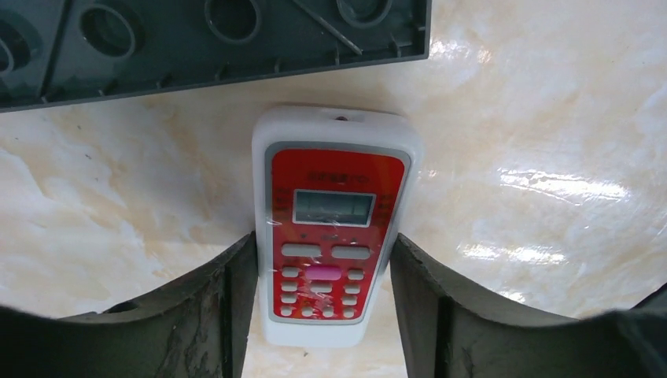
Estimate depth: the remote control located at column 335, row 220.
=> Somewhere near 12.1 centimeters.
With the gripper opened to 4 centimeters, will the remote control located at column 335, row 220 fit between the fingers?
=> No
